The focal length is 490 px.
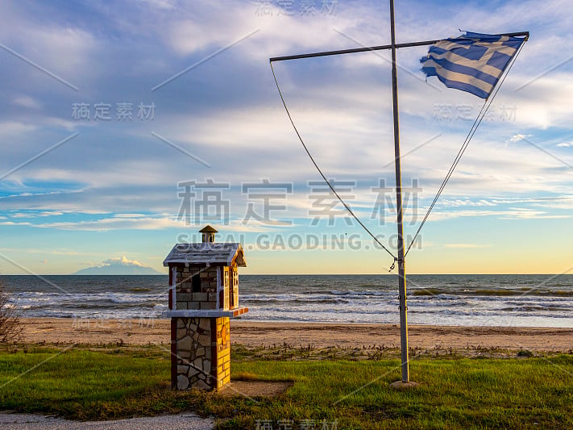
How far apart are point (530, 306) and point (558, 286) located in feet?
113

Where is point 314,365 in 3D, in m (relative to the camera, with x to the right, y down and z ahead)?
(0.85, 4.48, 14.62)

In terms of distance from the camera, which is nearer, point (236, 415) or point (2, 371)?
point (236, 415)

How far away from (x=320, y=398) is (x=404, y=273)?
3174mm

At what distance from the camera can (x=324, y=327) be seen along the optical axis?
1157 inches

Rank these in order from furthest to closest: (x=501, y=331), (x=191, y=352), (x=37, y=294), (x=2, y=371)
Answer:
(x=37, y=294), (x=501, y=331), (x=2, y=371), (x=191, y=352)

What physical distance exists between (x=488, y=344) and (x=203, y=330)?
1607cm

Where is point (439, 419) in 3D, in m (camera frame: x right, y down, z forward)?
(2.73, 3.64, 8.68)

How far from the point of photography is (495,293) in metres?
60.7

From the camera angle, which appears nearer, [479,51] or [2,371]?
[479,51]

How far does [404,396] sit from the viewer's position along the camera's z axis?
1029 cm

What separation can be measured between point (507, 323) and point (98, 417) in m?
30.3

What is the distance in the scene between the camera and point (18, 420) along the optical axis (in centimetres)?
923

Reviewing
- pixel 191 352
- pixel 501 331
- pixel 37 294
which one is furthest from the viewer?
pixel 37 294

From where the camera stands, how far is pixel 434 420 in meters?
8.59

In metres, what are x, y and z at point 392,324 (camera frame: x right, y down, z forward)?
(6.90, 7.16, 31.83)

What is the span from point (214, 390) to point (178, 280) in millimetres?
2555

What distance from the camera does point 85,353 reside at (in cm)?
1723

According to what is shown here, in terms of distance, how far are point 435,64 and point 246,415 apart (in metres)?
7.97

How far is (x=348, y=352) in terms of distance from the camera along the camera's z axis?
743 inches

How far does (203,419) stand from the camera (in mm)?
9048

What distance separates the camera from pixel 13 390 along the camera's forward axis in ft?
37.6

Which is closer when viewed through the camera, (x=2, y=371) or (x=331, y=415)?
(x=331, y=415)
